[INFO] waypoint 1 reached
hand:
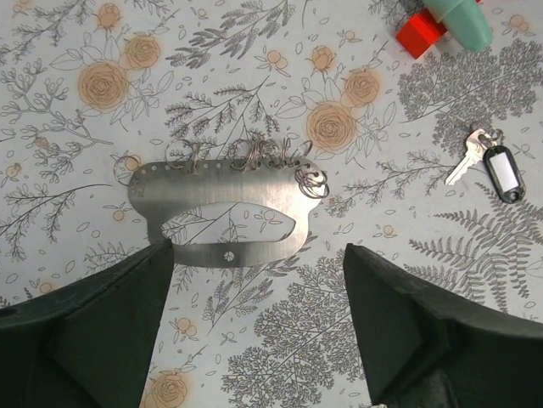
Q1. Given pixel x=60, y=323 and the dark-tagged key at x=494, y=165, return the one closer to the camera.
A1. pixel x=60, y=323

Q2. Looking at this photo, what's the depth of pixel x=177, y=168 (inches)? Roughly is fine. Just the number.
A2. 11

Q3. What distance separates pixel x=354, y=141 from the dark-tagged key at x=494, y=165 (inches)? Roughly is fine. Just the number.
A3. 5

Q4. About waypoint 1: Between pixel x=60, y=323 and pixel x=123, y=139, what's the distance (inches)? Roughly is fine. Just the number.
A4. 9

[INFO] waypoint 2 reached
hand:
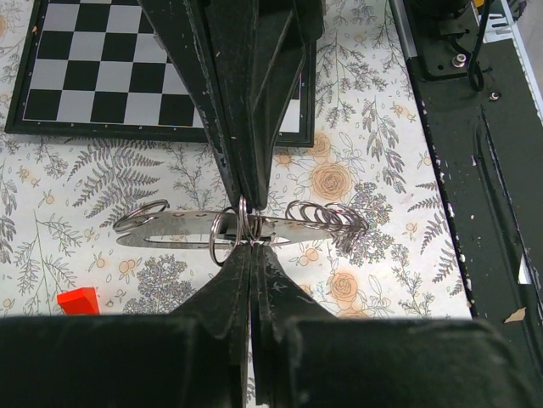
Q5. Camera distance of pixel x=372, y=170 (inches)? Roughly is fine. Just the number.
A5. 15

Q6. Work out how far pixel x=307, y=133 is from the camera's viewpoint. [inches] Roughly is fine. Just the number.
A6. 14

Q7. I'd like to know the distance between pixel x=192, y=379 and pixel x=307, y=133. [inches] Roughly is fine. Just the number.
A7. 14

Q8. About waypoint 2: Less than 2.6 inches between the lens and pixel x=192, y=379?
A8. Yes.

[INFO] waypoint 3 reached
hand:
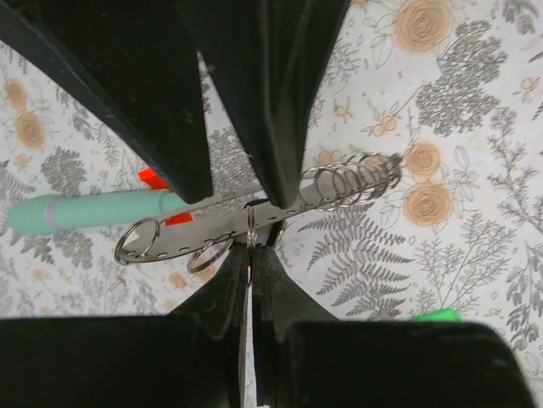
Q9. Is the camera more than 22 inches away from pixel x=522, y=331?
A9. No.

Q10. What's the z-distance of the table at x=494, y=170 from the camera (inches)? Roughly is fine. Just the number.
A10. 12

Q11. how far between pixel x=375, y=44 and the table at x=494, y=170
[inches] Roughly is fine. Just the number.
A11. 6

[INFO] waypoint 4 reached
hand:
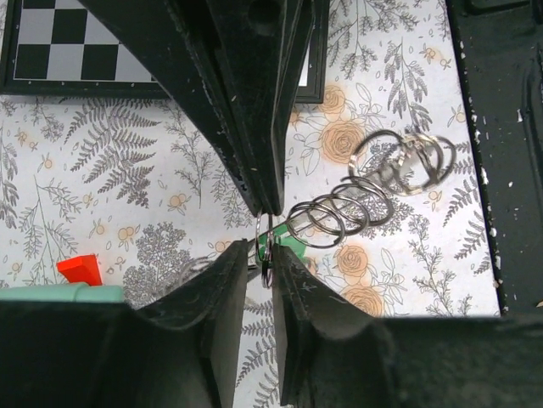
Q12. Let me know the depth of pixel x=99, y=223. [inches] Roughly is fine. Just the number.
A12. 14

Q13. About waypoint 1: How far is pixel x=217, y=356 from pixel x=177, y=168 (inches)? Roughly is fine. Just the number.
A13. 6

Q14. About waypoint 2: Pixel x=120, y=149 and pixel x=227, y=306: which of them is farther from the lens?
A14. pixel x=120, y=149

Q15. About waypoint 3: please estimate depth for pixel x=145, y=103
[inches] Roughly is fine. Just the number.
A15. 4

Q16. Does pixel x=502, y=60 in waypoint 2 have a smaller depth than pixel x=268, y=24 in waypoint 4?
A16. No.

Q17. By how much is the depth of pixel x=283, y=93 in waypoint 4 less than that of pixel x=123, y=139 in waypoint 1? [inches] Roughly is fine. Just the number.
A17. 6

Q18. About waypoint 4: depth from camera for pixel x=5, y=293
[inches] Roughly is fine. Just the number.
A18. 13

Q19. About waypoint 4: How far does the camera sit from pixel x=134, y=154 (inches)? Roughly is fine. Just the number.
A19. 14

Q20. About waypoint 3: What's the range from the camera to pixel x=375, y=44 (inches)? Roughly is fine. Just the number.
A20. 12

